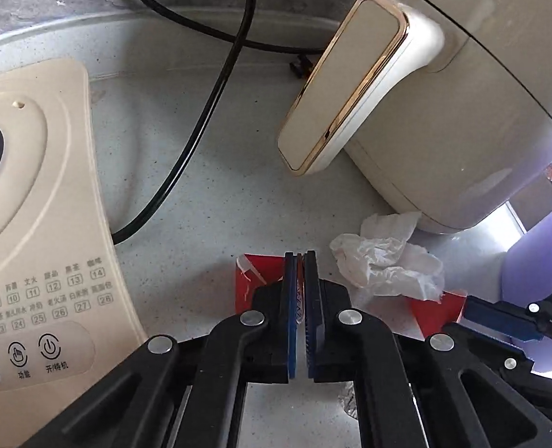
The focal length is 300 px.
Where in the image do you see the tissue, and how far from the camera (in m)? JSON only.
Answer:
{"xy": [386, 257], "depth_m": 0.151}

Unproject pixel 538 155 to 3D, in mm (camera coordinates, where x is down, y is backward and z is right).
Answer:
(-34, -118, 153)

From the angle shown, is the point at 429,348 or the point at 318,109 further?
the point at 318,109

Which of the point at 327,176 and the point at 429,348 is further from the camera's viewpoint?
the point at 327,176

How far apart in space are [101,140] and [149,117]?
3.8cm

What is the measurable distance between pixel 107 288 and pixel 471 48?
0.20 m

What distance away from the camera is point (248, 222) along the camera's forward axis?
0.565 ft

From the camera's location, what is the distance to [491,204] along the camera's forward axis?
166mm

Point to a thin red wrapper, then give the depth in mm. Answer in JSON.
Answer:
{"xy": [256, 269], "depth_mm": 138}

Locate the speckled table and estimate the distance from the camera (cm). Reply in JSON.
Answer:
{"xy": [210, 185], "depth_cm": 17.5}

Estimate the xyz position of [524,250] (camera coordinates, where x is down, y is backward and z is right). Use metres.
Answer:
(0.033, -0.198, 0.224)

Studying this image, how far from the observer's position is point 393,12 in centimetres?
9.1

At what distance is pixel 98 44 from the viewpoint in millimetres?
156

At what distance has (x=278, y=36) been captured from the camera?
232mm

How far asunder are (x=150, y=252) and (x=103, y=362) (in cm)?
6.7

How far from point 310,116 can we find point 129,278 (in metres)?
0.13

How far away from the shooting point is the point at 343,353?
0.07m

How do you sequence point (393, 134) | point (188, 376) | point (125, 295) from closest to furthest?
point (188, 376) → point (125, 295) → point (393, 134)

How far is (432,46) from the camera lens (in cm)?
10.5

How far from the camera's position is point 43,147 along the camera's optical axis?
4.59 inches
